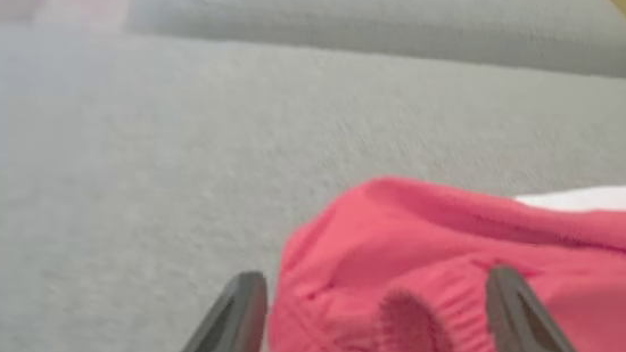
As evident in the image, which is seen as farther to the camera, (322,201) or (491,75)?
(491,75)

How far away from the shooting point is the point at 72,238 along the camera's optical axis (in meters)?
0.21

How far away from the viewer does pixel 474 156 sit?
277 mm

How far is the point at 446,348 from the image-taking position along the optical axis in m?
0.14

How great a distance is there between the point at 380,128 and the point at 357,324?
0.16 metres

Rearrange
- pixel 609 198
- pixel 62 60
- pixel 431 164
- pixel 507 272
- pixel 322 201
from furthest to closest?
pixel 62 60
pixel 431 164
pixel 322 201
pixel 609 198
pixel 507 272

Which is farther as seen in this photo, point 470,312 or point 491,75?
point 491,75

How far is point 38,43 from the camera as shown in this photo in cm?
34.1

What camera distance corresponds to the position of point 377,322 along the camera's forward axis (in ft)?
0.47

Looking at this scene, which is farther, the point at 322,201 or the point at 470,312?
the point at 322,201

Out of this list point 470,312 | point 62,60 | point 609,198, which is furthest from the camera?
point 62,60

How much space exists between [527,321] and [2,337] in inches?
6.31

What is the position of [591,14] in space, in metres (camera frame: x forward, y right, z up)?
(0.609, 0.310, 0.181)

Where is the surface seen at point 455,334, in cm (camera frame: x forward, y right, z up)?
(12.6, 3.4, -3.7)

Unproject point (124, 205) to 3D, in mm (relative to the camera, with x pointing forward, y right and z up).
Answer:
(227, -73, -12)

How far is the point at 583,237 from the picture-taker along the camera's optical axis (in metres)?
0.19

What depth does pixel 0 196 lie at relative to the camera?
0.744ft

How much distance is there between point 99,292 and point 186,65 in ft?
0.57

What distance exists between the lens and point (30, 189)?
0.23 metres

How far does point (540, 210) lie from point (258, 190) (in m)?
0.11

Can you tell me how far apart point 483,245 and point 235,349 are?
0.387ft

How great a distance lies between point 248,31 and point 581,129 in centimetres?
31.6

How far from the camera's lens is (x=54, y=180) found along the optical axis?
9.29 inches
